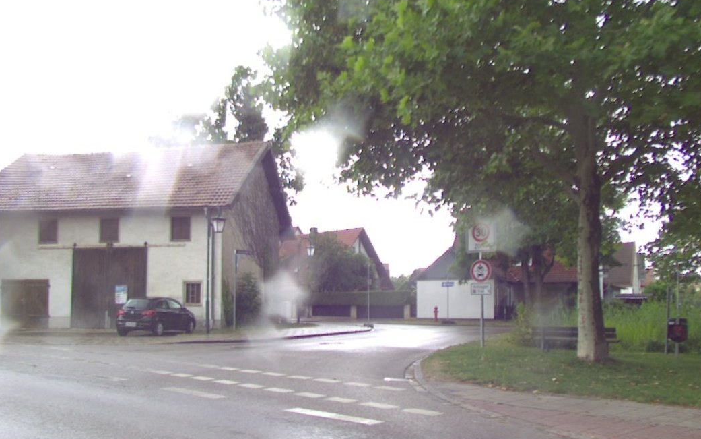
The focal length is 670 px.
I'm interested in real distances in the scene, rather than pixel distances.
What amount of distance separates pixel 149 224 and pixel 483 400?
23077 millimetres

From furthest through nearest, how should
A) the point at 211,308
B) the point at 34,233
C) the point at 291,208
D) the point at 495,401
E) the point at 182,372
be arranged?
1. the point at 291,208
2. the point at 34,233
3. the point at 211,308
4. the point at 182,372
5. the point at 495,401

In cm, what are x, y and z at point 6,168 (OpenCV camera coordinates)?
(-1816, -260, 3483)

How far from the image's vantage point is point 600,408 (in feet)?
27.2

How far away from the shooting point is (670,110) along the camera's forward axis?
848cm

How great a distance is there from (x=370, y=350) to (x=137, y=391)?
955cm

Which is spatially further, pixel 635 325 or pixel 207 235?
pixel 207 235

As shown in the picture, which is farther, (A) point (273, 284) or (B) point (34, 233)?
(A) point (273, 284)

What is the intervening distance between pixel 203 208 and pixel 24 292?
31.6 feet

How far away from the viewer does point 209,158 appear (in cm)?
3351

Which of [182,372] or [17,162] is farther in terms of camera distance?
[17,162]

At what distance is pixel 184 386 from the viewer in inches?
428

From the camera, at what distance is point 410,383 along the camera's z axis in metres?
11.1

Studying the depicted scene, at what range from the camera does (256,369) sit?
13.1 metres

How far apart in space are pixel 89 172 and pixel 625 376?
29.0 meters

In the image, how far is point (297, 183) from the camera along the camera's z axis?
41366 millimetres

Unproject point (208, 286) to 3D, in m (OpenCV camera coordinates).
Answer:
(-6.15, 2.78, 28.54)

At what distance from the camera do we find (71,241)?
29.8 meters

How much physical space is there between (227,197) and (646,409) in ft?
74.2

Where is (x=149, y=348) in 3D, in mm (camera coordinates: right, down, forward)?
(-5875, 3650, 19123)

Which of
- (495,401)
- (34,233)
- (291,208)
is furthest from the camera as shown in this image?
(291,208)

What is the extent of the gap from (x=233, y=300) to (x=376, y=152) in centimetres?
1659

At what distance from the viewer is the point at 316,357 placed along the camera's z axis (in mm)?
16211
